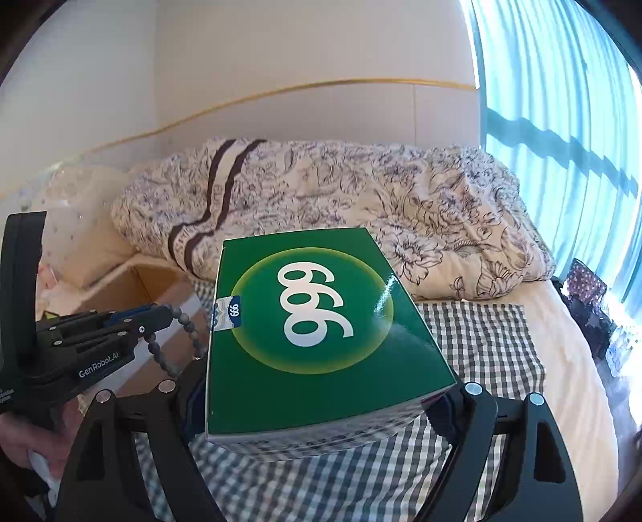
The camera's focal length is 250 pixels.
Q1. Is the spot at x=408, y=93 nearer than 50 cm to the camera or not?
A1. No.

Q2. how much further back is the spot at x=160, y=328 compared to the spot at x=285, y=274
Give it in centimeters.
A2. Approx. 7.2 cm.

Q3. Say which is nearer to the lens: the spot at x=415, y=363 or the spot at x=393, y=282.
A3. The spot at x=415, y=363.

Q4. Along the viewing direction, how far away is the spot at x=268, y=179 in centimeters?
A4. Approx. 78.7 cm.

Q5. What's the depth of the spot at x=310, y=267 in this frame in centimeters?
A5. Approx. 9.9 cm.

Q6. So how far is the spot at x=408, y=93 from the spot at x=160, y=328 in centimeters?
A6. Approx. 124.7 cm.

